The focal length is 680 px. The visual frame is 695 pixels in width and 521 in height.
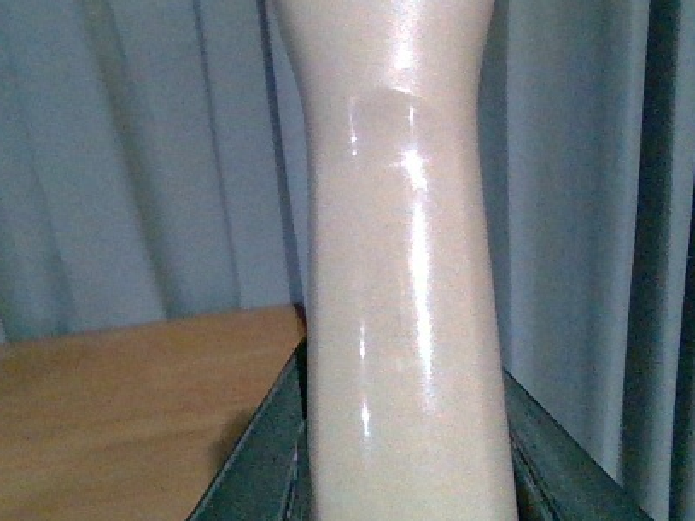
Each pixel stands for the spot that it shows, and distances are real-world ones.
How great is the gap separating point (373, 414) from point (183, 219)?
70.6cm

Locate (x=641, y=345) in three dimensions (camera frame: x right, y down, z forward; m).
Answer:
(0.352, 0.101, 0.828)

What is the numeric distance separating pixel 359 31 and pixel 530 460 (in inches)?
2.23

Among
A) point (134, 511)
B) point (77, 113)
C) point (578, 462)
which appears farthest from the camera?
point (77, 113)

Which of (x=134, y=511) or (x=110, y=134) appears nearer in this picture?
(x=134, y=511)

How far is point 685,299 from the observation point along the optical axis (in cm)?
81.2

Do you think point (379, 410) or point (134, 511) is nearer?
point (379, 410)

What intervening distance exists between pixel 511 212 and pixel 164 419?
404mm

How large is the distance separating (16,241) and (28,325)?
0.354 ft

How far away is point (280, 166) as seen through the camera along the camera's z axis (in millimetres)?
727

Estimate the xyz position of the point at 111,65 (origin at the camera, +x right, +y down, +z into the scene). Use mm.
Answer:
(-240, -198, 674)

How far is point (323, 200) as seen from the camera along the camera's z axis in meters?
0.087

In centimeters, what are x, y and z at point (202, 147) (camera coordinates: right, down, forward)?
(-15.6, -12.1, 72.2)

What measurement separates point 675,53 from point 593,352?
1.144 ft

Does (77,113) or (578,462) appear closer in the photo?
(578,462)

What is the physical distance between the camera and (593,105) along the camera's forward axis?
70.9 cm

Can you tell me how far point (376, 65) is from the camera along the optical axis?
0.088 meters

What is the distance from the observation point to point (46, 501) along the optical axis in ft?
1.848

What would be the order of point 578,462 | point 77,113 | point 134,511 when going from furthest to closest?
point 77,113, point 134,511, point 578,462

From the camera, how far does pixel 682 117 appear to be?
2.288 feet

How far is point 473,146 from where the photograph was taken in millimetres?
89

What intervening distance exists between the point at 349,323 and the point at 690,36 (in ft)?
2.352

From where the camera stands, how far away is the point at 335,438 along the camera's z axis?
0.077 meters
